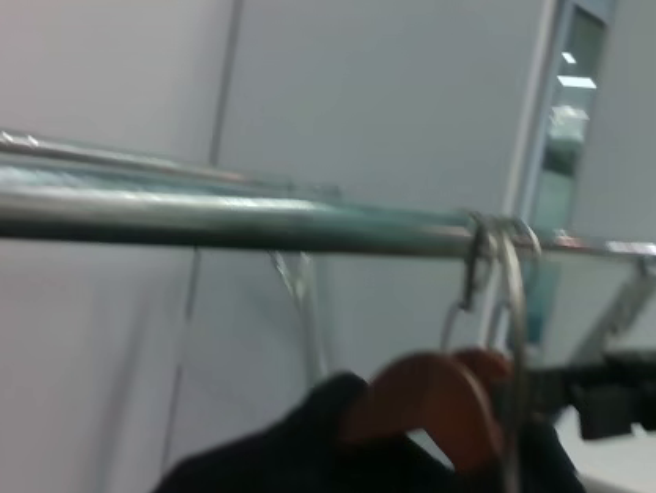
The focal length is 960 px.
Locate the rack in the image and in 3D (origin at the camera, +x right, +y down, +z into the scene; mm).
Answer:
[173, 207], at (-57, -14, 357)

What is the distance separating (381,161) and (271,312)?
0.25 m

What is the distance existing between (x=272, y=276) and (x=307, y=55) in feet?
0.95

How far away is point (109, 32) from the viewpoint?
3.663 ft

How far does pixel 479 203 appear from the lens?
114.2 centimetres

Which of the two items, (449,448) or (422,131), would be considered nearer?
(449,448)

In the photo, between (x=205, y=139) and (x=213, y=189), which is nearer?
(x=213, y=189)

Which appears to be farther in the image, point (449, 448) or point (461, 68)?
point (461, 68)

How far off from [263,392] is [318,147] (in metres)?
0.34

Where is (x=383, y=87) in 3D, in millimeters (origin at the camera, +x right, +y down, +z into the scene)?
(69, -198, 1202)

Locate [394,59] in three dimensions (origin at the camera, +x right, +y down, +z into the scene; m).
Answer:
(0.082, -0.231, 1.194)

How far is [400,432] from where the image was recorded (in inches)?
22.30

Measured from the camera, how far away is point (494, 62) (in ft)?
3.72

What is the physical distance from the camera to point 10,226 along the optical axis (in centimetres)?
30.2

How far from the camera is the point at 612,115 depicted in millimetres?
2452

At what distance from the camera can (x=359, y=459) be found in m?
0.59

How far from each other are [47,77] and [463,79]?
1.547ft

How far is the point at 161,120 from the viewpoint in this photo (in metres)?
1.22
